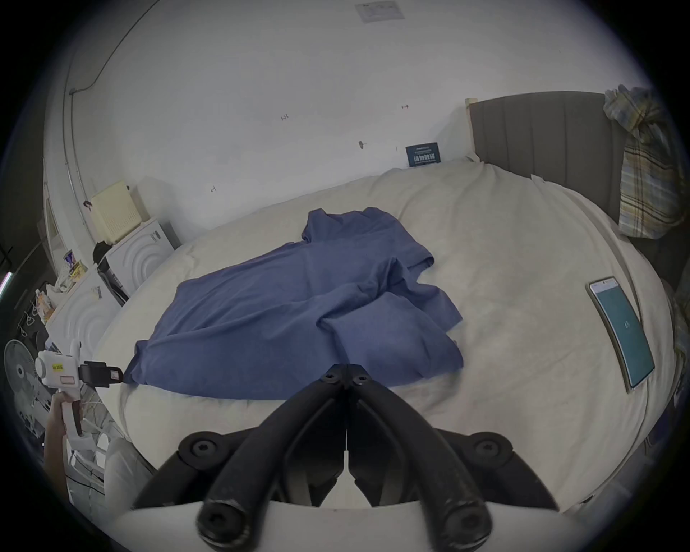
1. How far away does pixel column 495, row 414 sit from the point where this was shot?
approx. 11.4 cm
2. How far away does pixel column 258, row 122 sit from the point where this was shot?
approx. 85.2 cm
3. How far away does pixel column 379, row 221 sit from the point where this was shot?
approx. 40.1 cm
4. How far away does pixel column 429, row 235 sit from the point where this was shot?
approx. 33.8 cm
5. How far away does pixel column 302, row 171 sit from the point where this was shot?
approx. 102.6 cm
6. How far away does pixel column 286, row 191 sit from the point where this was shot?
approx. 110.1 cm
